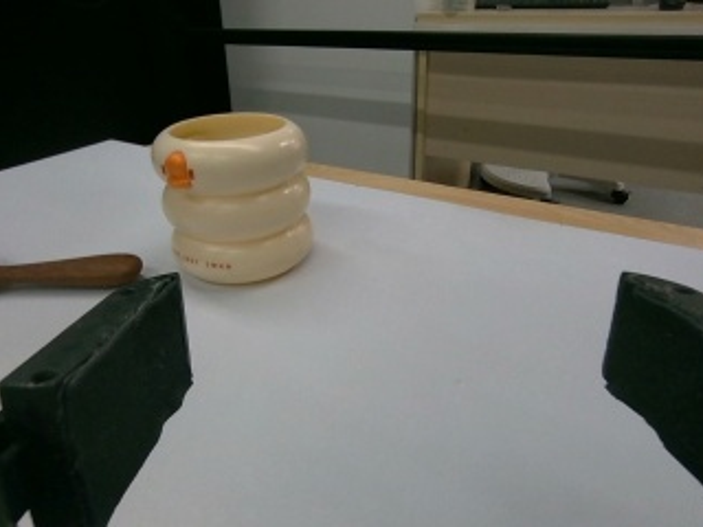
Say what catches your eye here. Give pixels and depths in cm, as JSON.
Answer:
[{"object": "cup", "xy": [231, 198], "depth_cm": 29.8}]

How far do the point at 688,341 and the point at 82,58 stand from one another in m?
1.69

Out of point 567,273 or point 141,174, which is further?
point 141,174

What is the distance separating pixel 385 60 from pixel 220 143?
1.31m

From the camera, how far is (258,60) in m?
1.66

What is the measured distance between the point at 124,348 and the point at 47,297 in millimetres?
303

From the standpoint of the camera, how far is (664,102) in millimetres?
1168

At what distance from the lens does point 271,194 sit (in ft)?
1.01

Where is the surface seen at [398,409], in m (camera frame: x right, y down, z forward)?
(0.023, 0.070, 0.228)

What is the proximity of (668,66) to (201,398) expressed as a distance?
1335 mm

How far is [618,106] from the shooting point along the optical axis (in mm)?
1226

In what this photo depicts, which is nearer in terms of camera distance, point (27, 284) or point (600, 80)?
point (27, 284)

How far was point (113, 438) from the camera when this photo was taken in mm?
69

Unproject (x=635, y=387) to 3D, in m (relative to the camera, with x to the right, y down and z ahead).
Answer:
(0.052, 0.023, 0.086)

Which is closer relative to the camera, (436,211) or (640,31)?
(436,211)

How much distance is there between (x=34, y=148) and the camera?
1368 millimetres

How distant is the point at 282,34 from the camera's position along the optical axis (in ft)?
4.12

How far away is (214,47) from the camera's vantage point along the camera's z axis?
1498 millimetres
